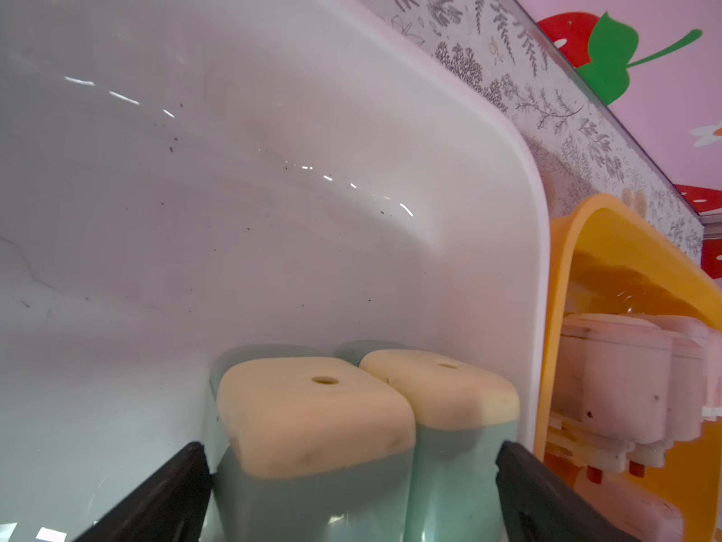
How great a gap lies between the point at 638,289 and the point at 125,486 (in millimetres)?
402

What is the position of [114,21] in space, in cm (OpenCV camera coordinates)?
(-8.4, -8.0, 10.5)

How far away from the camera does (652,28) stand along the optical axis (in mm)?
281

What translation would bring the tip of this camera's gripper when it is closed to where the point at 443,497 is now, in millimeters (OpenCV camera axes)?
(28, 15, 3)

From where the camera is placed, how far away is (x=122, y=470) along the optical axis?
116mm

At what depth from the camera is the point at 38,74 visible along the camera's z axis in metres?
0.106

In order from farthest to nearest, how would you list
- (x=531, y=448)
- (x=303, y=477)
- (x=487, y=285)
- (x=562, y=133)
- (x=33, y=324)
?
(x=562, y=133), (x=487, y=285), (x=531, y=448), (x=33, y=324), (x=303, y=477)

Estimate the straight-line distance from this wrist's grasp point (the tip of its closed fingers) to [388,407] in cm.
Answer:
2.0

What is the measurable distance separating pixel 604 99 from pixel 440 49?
0.901 feet

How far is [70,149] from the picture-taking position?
0.110 m

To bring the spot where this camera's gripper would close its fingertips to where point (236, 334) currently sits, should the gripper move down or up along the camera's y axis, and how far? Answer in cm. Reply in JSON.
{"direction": "up", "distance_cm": 2.5}

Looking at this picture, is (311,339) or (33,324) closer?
(33,324)

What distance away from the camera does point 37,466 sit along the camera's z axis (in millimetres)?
104

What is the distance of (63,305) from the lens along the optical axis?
0.109 meters

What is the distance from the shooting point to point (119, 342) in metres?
0.117

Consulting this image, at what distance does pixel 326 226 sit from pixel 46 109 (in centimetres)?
11.3

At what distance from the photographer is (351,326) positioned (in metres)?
0.168

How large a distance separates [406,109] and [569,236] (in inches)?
3.97

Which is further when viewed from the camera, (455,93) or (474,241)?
(474,241)

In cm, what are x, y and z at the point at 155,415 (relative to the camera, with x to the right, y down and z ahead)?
(-8.5, 5.6, 12.2)

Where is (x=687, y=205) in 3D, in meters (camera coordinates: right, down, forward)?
(0.525, -0.099, 0.495)

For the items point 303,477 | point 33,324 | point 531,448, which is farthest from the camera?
point 531,448

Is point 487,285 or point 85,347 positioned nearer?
point 85,347

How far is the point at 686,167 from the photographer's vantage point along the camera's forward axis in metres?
0.431

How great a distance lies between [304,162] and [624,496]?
0.304 meters

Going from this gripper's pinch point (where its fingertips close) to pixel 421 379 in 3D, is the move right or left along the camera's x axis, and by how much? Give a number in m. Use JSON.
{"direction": "right", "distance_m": 0.023}

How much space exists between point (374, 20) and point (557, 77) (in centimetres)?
26.4
